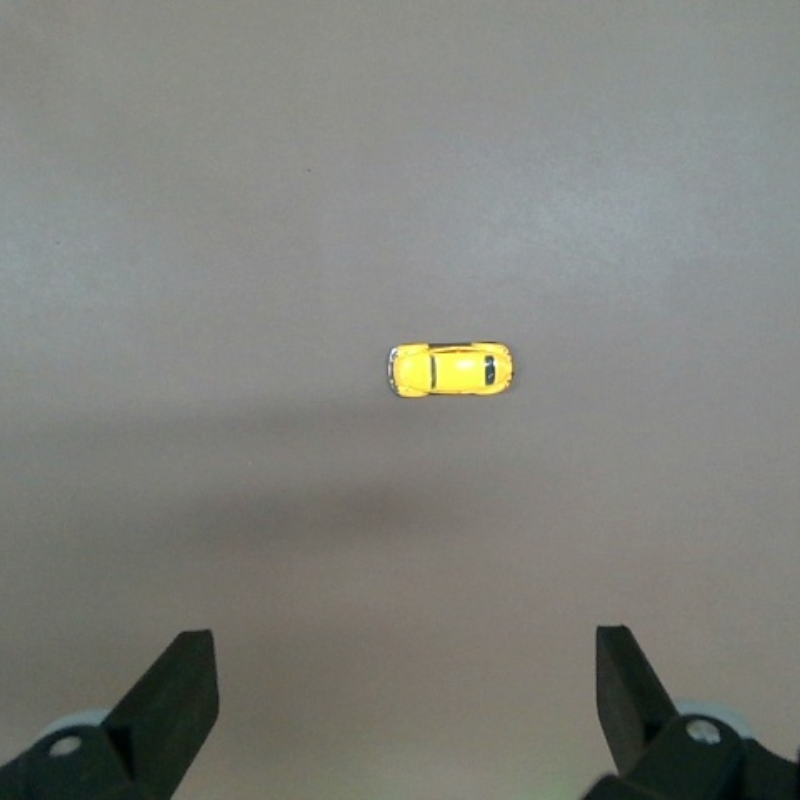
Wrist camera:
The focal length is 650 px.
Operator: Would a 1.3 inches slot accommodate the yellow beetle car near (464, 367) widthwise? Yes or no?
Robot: No
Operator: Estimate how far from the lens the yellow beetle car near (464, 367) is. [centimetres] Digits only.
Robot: 55.4
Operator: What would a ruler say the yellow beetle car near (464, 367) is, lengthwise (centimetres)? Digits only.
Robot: 10.8
